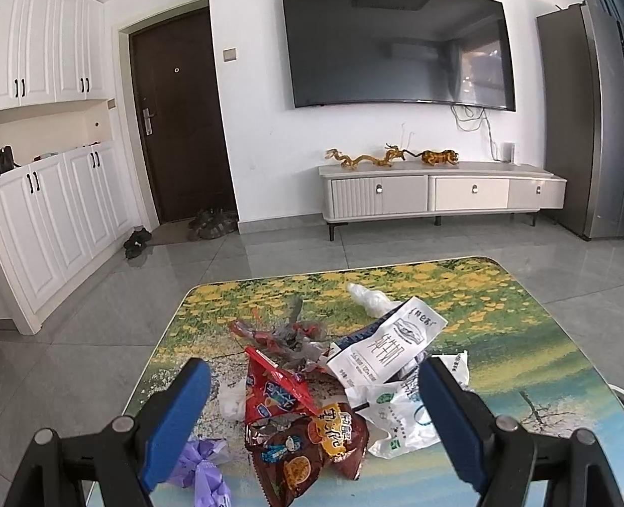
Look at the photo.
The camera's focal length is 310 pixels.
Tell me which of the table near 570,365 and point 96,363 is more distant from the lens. Point 96,363
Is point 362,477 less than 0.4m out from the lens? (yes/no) Yes
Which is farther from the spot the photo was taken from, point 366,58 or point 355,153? Point 355,153
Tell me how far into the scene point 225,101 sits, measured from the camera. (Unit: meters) Approx. 1.79m
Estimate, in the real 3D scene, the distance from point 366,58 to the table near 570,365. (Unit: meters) Approx. 1.91m
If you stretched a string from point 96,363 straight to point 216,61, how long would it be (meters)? Approx. 1.86m
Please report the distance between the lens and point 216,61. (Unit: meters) Approx. 1.67m
